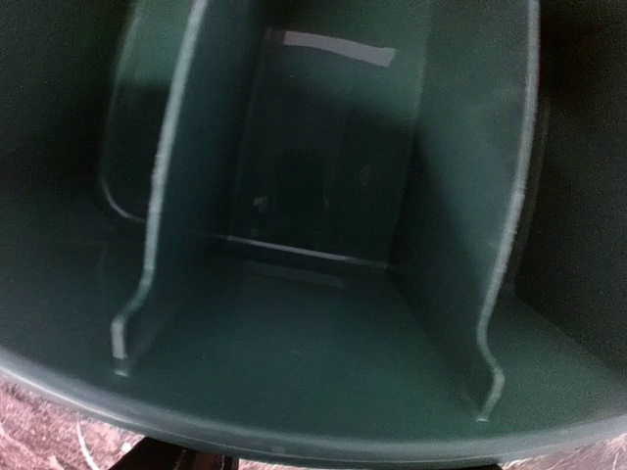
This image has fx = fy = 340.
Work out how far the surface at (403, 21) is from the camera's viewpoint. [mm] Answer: 109
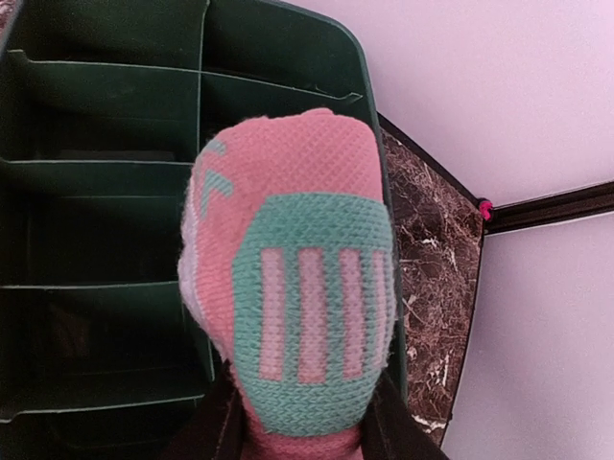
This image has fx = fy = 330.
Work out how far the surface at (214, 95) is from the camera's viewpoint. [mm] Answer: 191
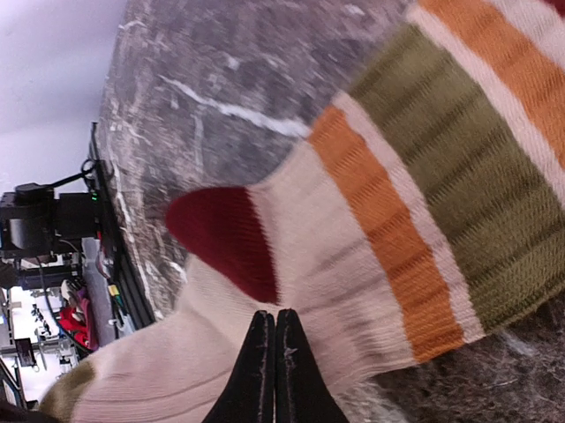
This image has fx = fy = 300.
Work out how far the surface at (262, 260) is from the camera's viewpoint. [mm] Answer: 115
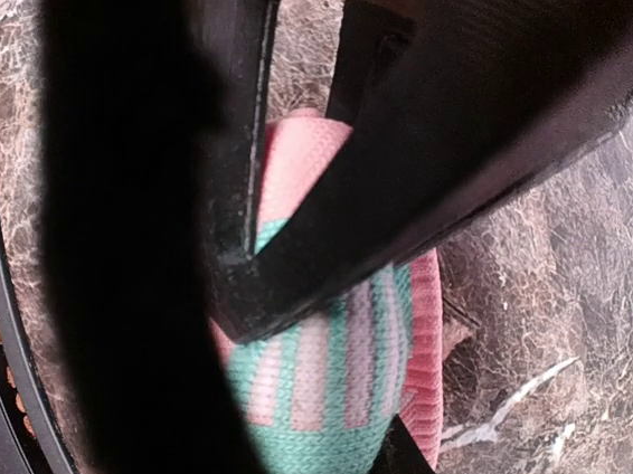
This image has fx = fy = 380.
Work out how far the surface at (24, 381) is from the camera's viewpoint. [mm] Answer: 89
